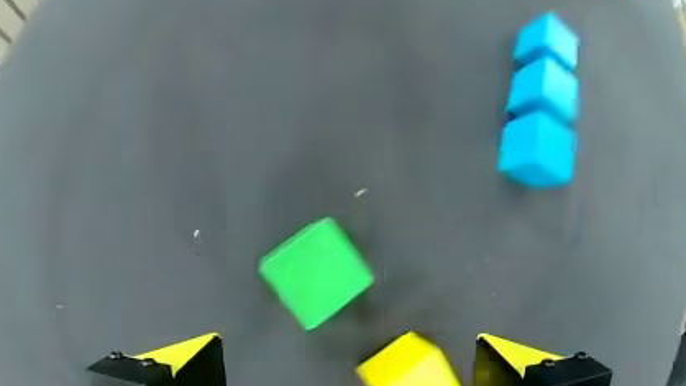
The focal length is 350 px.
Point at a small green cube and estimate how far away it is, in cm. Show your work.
Location: (317, 271)
Edges: (279, 300), (353, 245)
Size in the image = √((353 - 279)² + (300 - 245)²) = 92 px
Physical size ≈ 3.3 cm
Distance = focal length · physical size / size in the image = 350 · 3.3 / 92 = 12.6 cm
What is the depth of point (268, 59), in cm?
15.0
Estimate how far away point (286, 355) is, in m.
0.147
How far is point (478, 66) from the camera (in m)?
0.184
